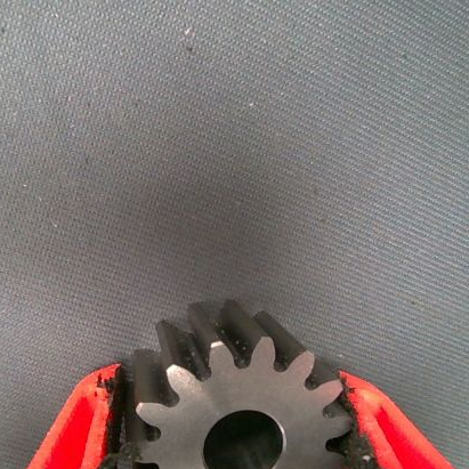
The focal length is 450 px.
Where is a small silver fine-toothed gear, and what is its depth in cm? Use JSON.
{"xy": [249, 461], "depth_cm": 8.3}
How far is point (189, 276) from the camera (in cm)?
10.1
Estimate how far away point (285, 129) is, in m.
0.097
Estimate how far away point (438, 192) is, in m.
0.106
